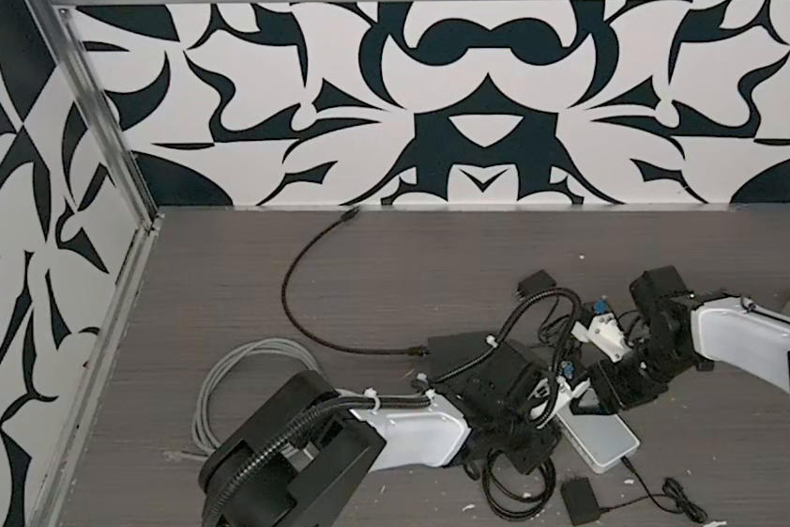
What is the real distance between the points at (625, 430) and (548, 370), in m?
0.22
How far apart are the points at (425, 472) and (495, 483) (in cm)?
9.8
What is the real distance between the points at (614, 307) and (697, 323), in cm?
18.4
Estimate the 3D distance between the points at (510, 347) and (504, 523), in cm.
24.8
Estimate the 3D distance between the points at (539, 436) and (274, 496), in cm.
42.7
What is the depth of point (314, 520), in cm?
53.0
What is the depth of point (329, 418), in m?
0.57
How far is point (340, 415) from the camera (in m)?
0.57
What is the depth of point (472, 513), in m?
0.90
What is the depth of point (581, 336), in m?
0.96
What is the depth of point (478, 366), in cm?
79.2
